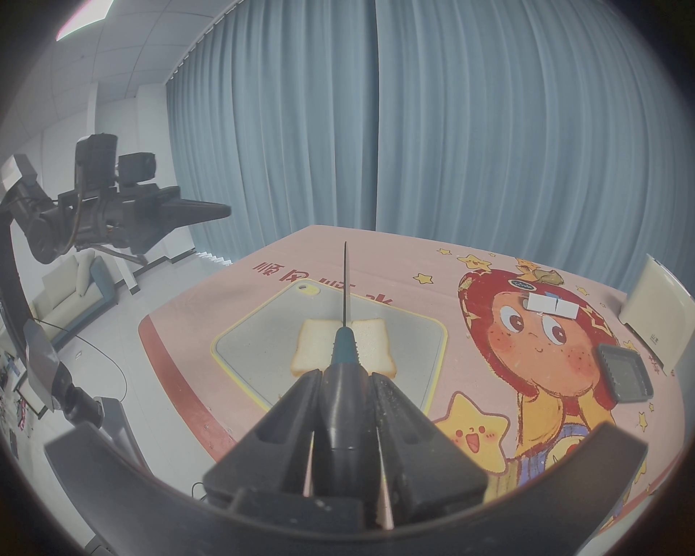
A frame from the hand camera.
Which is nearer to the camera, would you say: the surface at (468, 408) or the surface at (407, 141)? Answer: The surface at (468, 408)
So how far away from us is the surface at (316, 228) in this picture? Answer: 61.9cm
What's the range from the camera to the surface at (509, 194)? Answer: 67.4cm
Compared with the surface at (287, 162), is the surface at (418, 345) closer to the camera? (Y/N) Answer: Y
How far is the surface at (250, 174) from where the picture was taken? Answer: 135.5cm
